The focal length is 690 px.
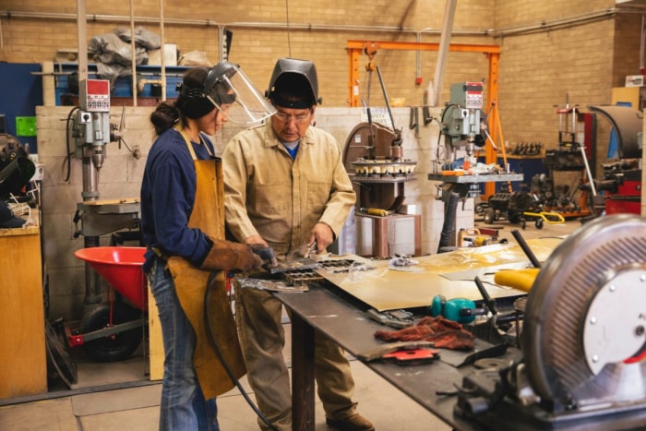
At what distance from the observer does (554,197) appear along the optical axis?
9.29 metres

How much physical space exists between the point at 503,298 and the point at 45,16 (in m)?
8.63

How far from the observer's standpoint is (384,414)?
3.21 meters

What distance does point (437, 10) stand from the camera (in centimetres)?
1098

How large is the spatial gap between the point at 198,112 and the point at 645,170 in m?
3.73

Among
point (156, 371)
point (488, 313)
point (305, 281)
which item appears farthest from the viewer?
point (156, 371)

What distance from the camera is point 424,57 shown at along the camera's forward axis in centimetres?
1105

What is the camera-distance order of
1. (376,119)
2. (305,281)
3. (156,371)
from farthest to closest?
(376,119) → (156,371) → (305,281)

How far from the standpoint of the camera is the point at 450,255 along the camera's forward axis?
2688mm

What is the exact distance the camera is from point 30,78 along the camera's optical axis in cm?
754

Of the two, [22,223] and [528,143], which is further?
[528,143]

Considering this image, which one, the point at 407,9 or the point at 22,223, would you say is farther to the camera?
the point at 407,9

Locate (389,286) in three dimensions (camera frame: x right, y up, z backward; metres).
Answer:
(0.21, -0.22, -2.18)

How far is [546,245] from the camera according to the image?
107 inches

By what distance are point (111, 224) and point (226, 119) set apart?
6.68ft

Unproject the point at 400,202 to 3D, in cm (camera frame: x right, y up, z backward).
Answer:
(59, 10, -526)

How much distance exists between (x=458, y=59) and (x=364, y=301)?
9.91 meters

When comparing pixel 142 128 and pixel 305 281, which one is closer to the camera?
pixel 305 281

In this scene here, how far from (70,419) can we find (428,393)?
2354mm

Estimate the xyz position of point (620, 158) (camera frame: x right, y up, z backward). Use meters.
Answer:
(2.96, 0.57, -6.91)

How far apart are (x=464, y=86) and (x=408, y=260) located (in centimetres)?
318

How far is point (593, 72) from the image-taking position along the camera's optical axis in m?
9.84

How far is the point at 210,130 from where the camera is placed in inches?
92.0
